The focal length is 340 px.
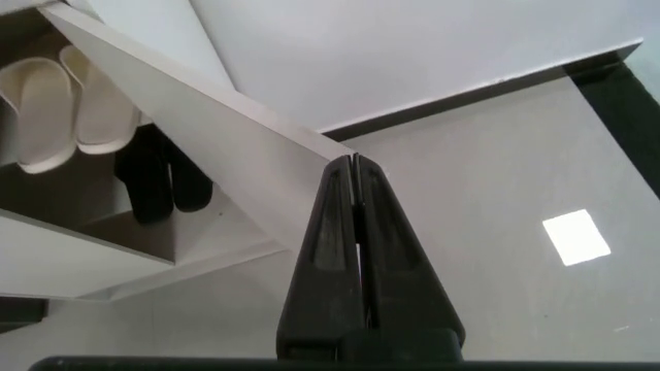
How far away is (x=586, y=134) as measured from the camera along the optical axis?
100.7cm

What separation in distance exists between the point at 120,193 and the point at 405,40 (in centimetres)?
71.2

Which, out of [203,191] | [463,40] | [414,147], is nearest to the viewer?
[203,191]

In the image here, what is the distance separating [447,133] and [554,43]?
0.36 metres

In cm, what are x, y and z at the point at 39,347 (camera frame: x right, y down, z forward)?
(-83.6, 47.3, 96.8)

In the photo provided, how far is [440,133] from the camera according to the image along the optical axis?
1.05m

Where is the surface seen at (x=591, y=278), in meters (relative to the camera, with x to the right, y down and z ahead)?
(0.694, 0.249, 0.883)

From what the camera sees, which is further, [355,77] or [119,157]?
[355,77]

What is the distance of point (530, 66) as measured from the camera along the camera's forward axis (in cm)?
99.1

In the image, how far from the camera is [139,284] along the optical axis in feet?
3.22

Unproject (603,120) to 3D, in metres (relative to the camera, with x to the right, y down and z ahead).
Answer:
(0.854, -0.201, 1.038)

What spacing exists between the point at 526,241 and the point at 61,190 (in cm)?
114.5

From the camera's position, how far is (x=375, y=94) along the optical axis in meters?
0.95

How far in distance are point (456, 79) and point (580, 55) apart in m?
0.39

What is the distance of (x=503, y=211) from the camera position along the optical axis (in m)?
0.96

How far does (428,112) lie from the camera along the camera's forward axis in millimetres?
1071

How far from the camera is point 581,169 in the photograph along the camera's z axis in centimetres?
97.7

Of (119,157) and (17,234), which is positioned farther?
(119,157)

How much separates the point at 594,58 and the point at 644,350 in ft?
2.71

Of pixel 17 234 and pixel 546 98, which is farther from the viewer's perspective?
pixel 546 98

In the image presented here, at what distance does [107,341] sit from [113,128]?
0.82m

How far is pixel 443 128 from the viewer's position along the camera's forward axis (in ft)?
3.47

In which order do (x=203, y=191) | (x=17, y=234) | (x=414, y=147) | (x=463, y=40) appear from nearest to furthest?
(x=17, y=234) → (x=203, y=191) → (x=463, y=40) → (x=414, y=147)
